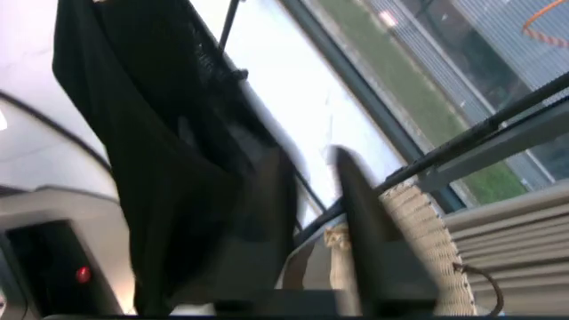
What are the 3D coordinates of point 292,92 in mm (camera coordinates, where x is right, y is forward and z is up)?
(46, 1510, 362)

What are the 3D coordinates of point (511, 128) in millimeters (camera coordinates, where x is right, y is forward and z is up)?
(969, 1207, 138)

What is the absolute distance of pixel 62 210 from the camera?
2.049 ft

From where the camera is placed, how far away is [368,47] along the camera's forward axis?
1527 millimetres

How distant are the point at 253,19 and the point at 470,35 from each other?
1.092 meters

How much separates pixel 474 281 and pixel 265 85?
1.328 m

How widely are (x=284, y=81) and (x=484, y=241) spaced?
1190 mm

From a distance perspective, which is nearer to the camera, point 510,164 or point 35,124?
point 35,124

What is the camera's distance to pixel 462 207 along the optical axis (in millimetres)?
1498

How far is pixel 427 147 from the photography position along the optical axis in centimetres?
152.9

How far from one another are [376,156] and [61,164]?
1.403m

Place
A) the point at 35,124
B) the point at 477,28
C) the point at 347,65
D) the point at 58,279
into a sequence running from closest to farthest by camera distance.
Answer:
the point at 58,279, the point at 35,124, the point at 477,28, the point at 347,65

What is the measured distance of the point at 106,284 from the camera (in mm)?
613

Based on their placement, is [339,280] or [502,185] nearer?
[339,280]

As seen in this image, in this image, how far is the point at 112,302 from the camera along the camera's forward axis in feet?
1.982

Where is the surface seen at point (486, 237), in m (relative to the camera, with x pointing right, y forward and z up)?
(0.863, 1.209, -0.328)

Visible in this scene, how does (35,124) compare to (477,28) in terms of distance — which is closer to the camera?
(35,124)

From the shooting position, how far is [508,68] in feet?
3.833

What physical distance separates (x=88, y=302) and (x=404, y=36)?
1.559m

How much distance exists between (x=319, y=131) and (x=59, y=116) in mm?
1082

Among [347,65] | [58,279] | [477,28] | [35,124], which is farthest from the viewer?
[347,65]

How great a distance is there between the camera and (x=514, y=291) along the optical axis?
120.1 cm

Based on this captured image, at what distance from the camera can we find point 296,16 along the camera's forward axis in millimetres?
1723
